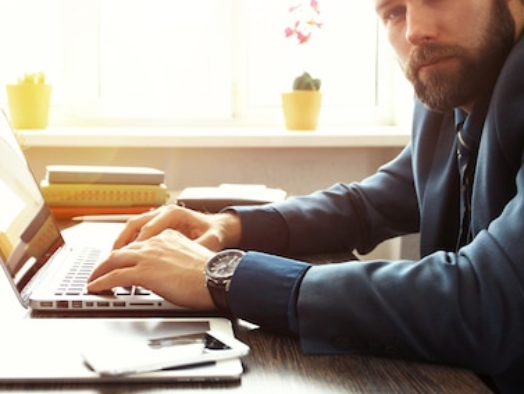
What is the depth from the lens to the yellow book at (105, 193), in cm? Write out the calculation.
Opposite edges: (42, 193), (168, 197)
Real size across the view ≈ 27.3 cm
Size in the image = sqrt((168 - 42)^2 + (197 - 193)^2) = 126 px
Focal length ≈ 800 px
Depth = focal length * real size / size in the image = 800 * 27.3 / 126 = 173.3 cm
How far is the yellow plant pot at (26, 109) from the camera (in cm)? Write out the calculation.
Opposite edges: (28, 82), (28, 130)
Real size across the view ≈ 15.2 cm
Size in the image = 130 - 82 = 48 px
Depth = focal length * real size / size in the image = 800 * 15.2 / 48 = 253.3 cm
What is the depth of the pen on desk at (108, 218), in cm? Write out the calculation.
Opposite edges: (72, 218), (133, 218)
Real size across the view ≈ 13.1 cm
Size in the image = 133 - 72 = 61 px
Depth = focal length * real size / size in the image = 800 * 13.1 / 61 = 171.8 cm
